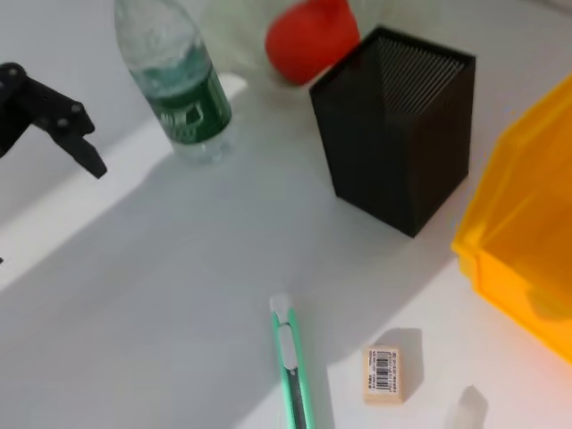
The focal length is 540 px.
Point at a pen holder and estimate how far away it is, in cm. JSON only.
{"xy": [394, 103], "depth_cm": 33.4}
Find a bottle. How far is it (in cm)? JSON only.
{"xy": [159, 40], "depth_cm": 37.1}
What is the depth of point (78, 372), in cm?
36.8
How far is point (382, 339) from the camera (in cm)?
33.8
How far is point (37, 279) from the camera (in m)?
0.42
